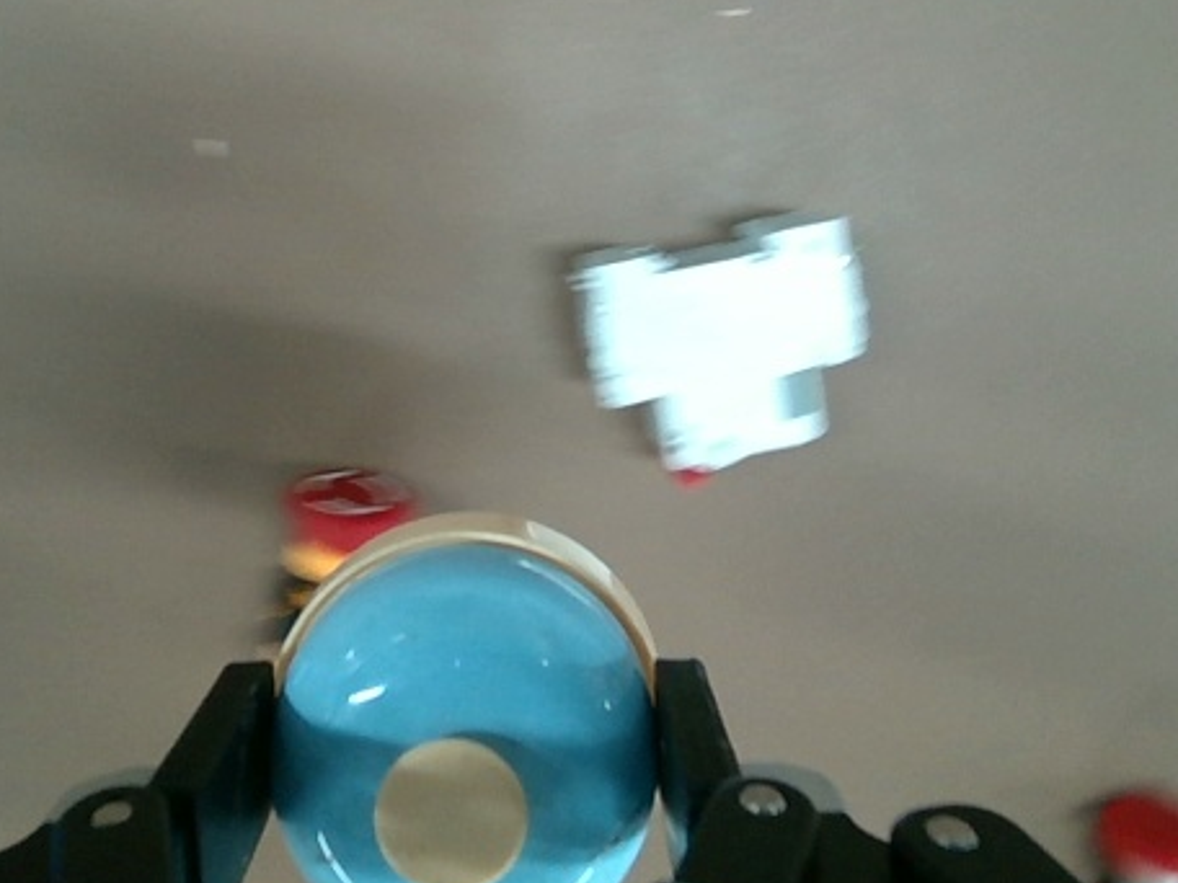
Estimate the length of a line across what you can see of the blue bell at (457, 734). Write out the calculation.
Real size ≈ 5.3 cm
Endpoints: (277, 734), (652, 734)
Size in the image = 652 - 277 = 375 px
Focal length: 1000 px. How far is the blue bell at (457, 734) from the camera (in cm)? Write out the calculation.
Depth = focal length × real size / size in the image = 1000 × 5.3 / 375 = 14.1 cm
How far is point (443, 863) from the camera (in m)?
0.129
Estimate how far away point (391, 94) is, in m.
0.309
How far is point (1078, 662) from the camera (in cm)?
36.2
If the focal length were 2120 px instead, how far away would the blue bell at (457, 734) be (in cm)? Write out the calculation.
Depth = focal length × real size / size in the image = 2120 × 5.3 / 375 = 30.0 cm
